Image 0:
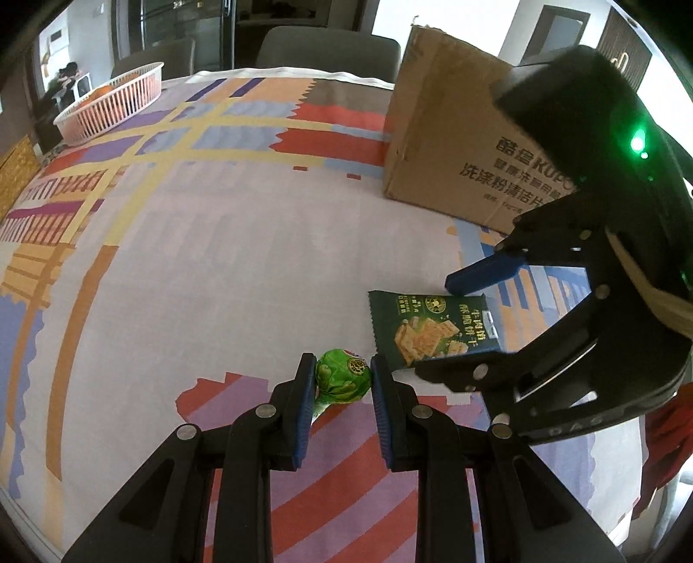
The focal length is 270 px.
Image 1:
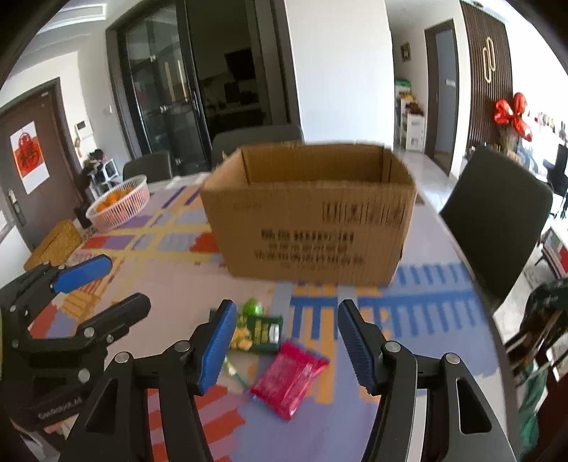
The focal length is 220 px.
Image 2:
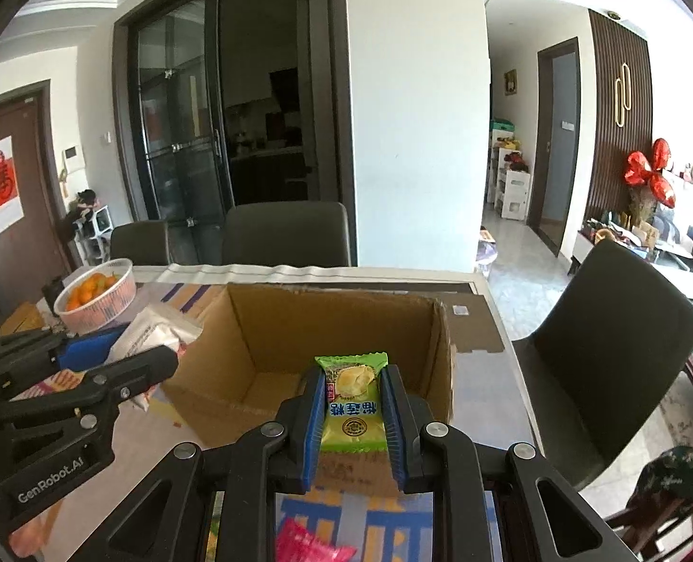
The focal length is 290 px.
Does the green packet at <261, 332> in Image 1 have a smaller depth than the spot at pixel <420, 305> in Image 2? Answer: yes
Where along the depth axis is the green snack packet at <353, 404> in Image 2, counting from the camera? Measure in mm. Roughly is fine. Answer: 100 mm
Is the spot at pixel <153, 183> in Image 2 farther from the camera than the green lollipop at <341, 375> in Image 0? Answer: yes
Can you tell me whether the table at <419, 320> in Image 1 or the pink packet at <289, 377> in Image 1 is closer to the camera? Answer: the pink packet
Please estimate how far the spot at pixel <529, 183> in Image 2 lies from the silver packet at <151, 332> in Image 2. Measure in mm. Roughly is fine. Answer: 3614 mm
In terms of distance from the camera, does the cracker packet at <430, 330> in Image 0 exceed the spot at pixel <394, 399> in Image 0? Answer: yes
